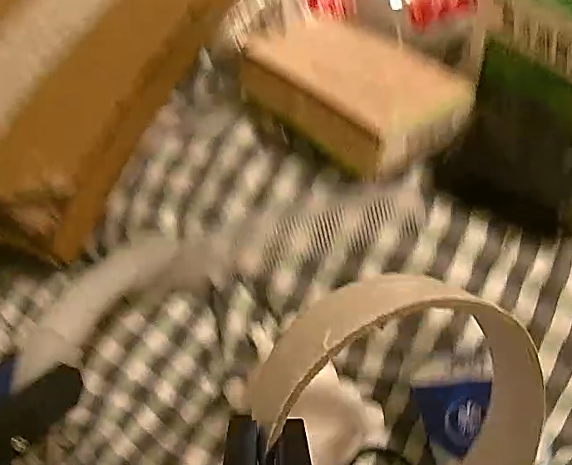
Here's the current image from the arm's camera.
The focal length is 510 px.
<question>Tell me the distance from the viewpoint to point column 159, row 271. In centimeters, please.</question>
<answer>25 cm.</answer>
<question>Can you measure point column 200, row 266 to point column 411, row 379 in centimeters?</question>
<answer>11 cm.</answer>
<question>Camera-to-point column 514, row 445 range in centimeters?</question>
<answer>15 cm.</answer>
